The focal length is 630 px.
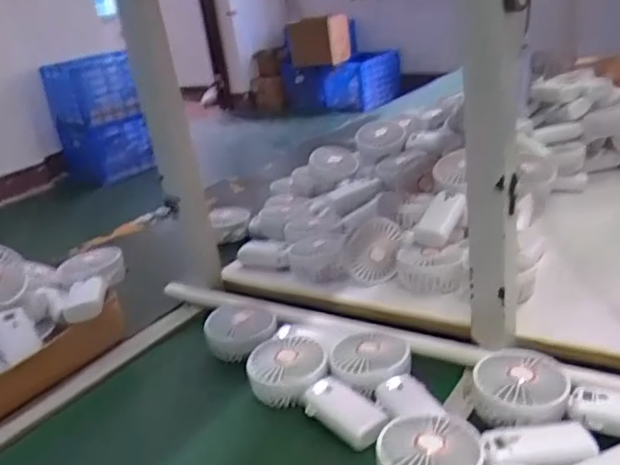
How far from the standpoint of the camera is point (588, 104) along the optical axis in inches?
39.56

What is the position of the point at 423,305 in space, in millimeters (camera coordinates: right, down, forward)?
(140, 89, 764)

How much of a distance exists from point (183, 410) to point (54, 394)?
145 mm

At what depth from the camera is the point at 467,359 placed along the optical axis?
0.667 meters

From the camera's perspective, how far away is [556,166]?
0.996 m

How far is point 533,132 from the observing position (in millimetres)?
1006

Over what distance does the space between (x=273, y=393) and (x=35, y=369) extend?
0.285m

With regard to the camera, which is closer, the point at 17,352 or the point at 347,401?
the point at 347,401

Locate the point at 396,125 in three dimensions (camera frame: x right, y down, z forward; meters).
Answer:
(0.146, -0.179, 1.077)

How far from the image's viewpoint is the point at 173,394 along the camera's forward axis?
28.83 inches

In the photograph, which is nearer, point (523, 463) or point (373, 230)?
point (523, 463)

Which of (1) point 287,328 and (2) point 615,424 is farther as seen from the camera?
(1) point 287,328

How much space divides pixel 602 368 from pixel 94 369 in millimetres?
569

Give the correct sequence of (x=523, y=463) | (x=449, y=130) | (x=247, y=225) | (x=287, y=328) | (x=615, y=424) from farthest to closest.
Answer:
(x=247, y=225)
(x=449, y=130)
(x=287, y=328)
(x=615, y=424)
(x=523, y=463)

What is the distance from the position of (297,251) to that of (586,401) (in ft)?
1.482

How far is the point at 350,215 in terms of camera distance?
95.0 cm

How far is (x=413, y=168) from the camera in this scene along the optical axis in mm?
977

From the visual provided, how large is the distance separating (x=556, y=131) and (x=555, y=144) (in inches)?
0.91

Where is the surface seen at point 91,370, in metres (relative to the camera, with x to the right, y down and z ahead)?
(-0.261, 0.166, 0.755)

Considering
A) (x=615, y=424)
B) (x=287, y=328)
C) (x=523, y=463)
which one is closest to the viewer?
(x=523, y=463)

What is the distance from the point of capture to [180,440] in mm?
725

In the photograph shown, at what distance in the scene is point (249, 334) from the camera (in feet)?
2.533

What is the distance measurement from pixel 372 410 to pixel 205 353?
242mm
